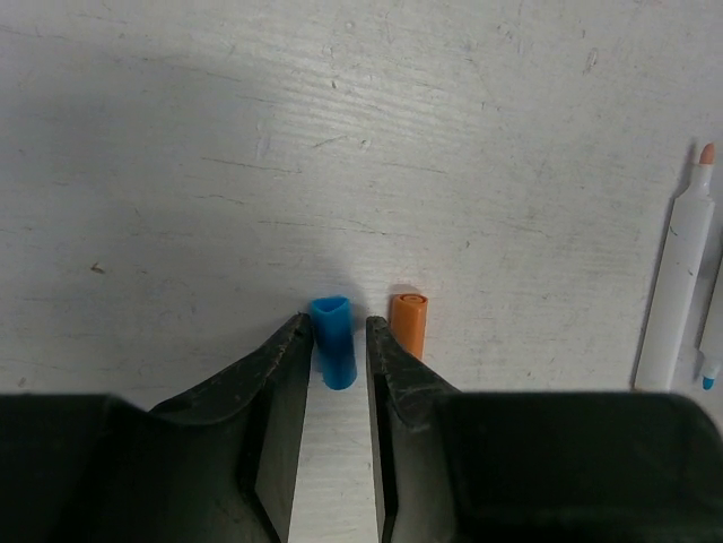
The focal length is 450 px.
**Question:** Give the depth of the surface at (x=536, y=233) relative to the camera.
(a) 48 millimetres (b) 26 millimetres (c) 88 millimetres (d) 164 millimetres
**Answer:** (d)

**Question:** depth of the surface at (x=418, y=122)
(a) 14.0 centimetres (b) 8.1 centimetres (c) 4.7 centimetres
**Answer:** (a)

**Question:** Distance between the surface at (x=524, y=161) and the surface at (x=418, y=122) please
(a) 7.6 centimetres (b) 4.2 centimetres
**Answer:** (b)

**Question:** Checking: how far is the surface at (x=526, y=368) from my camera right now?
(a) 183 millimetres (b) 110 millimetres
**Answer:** (a)

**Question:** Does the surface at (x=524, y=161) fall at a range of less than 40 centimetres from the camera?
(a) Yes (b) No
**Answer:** (a)

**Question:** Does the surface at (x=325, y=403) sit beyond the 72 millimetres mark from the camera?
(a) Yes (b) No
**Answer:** (a)

